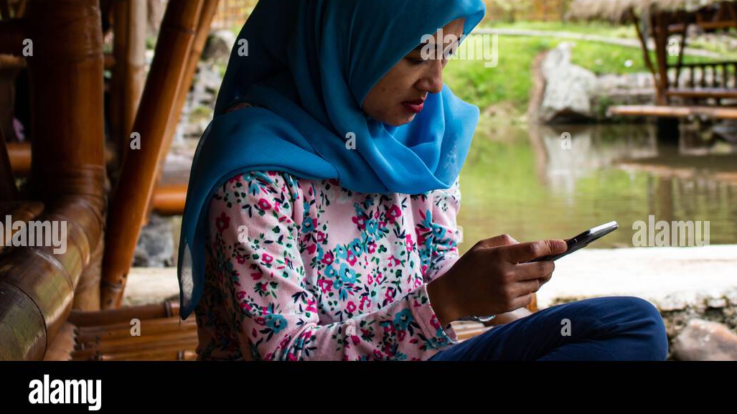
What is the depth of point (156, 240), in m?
5.324
